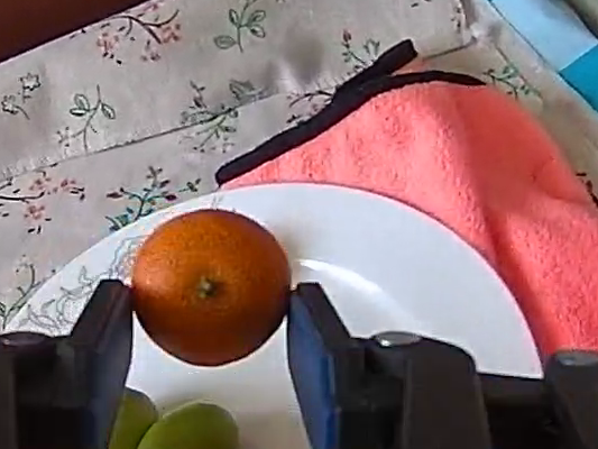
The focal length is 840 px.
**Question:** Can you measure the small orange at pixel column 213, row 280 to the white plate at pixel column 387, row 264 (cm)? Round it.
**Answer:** 15 cm

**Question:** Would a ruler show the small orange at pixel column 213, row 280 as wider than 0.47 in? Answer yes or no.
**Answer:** yes

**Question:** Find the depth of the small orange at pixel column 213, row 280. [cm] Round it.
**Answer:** 14 cm

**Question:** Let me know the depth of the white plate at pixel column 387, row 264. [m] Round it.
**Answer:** 0.28 m

